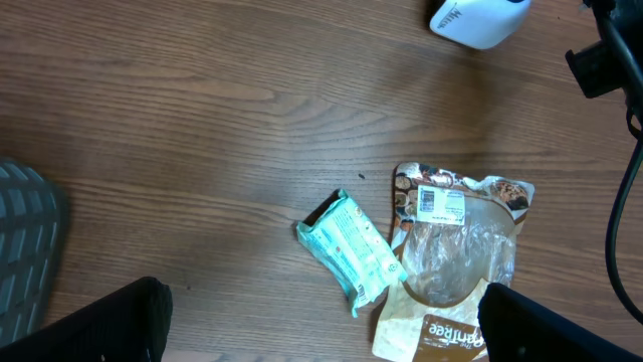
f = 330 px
Distance, the spot at (459,22) to the spot at (411,286) (centimetres)? Roughly is fine.
30cm

How long would a straight line from the spot at (550,262) to the spot at (22,47) be (centimetres)? Roughly is fine.
64cm

How far back from the lens is the spot at (459,22) (centimetres)? Roughly is fine.
36cm

the spot at (531,173) further than 18cm from cam
Yes or no?
Yes

Estimate the distance between the camera and the spot at (22,47). Report lengths in centimetres. Roughly is fine.
31cm

Is the camera closer to the spot at (411,286) than to the spot at (550,262)? Yes or no?
Yes

So how far is the spot at (531,173) from the spot at (337,211) (centimetres)? Roughly is fine.
27cm

Say the depth of the spot at (337,211). Report lengths in centimetres. Roughly is fine.
34cm

